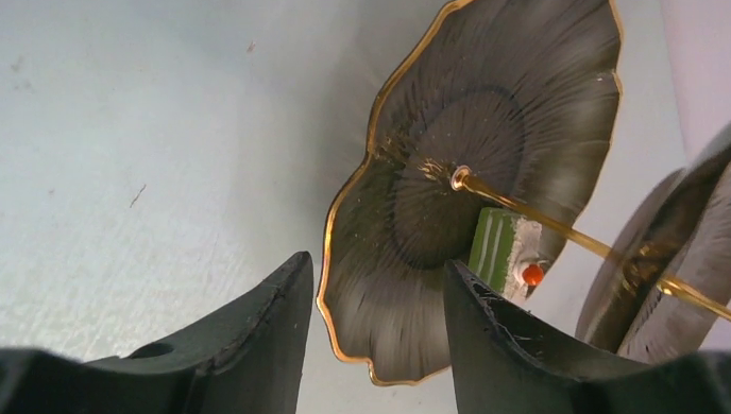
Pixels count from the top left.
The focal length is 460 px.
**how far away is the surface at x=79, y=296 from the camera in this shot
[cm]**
approximately 16.6 cm

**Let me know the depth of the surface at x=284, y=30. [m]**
approximately 0.172 m

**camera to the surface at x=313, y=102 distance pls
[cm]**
approximately 19.4 cm

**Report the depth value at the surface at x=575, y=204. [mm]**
approximately 330 mm

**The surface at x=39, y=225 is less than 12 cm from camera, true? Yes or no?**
no

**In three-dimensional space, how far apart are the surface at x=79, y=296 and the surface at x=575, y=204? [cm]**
approximately 30.7 cm

